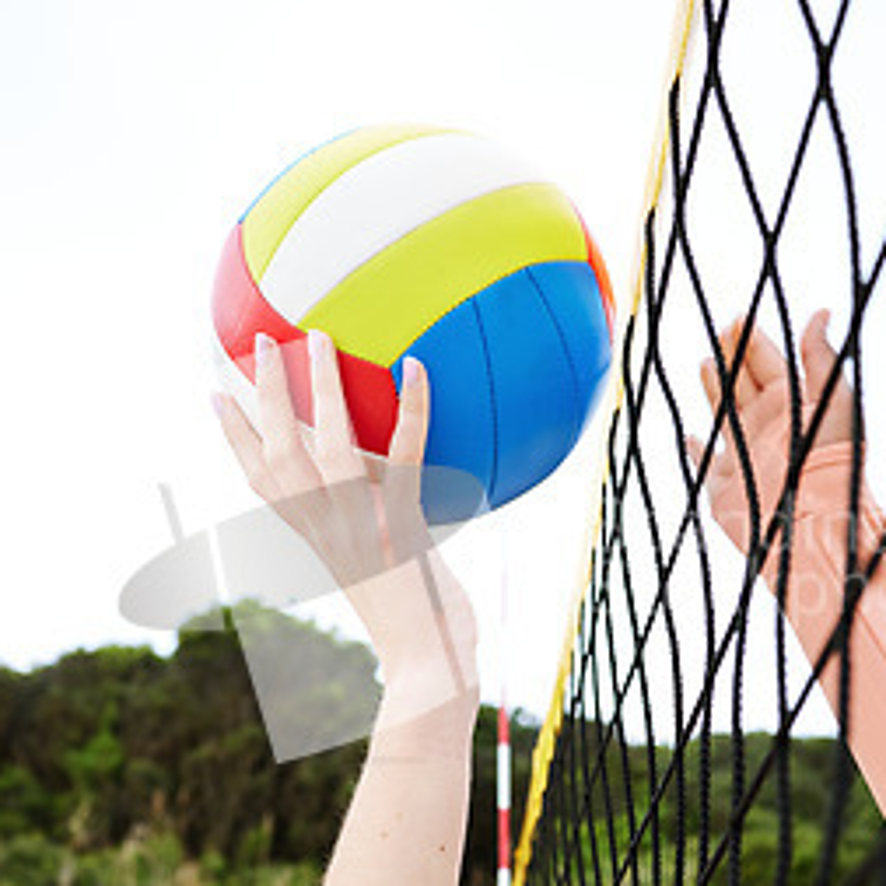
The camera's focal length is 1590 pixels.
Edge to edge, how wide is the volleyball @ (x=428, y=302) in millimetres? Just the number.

205

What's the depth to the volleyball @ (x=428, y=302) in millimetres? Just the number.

808

